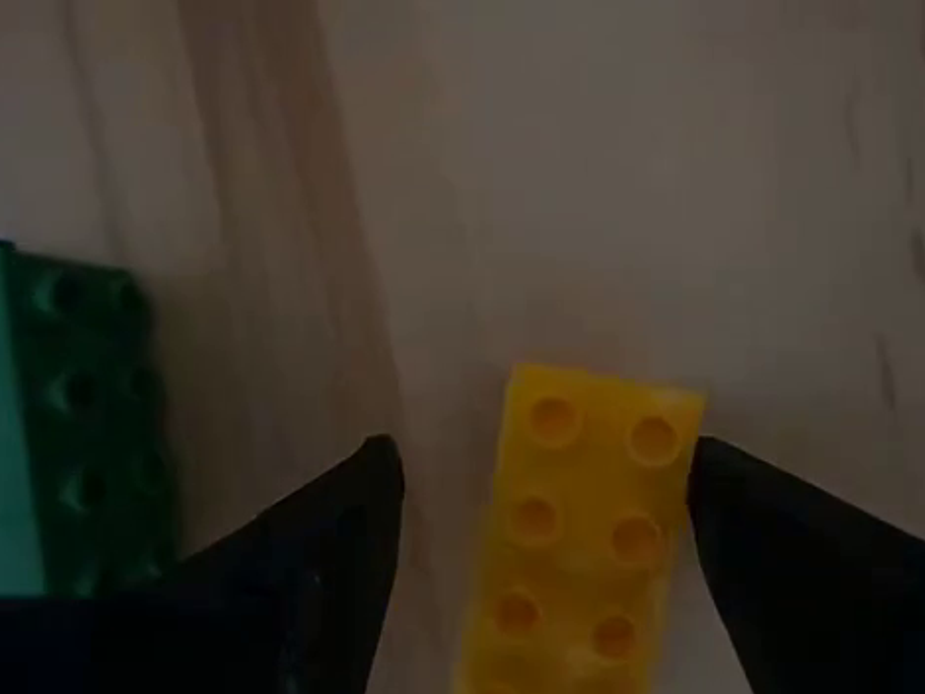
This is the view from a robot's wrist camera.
Prompt: Which direction, as seen by the camera, would carry the green brick at (50, 434) away from the yellow brick at (582, 533) rather than toward it: right or left?
Response: Left

Prompt: Measuring the gap starting at the green brick at (50, 434) and ending at the gripper, which direction would the ruler point, from the camera's view, right or left?
Response: Right

